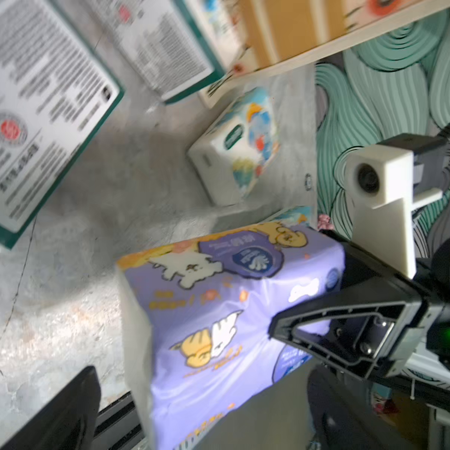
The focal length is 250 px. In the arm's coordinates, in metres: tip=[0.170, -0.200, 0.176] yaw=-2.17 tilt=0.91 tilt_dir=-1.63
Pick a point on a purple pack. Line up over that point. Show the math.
Purple pack: pixel (211, 312)
Where the gripper would land: (170, 353)
Gap right in the picture ≈ 0.019 m
Gap up in the picture ≈ 0.013 m
Picture right, in the arm's axes = (cos(yaw), sin(yaw)) = (cos(-2.17), sin(-2.17)) = (-0.564, -0.826)
Picture up, in the arm's axes = (-sin(yaw), cos(yaw)) = (0.826, -0.564)
Move = gap right × picture right + gap up × picture up = 0.019 × (-0.564, -0.826) + 0.013 × (0.826, -0.564) = (0.000, -0.023) m
Goal = tip + move = (0.170, -0.200) + (0.000, -0.023) = (0.170, -0.223) m
Distance to move = √(0.000² + (-0.023)²) = 0.023 m
Lined up before the move (within 0.02 m)? 0.023 ≥ 0.02, so no
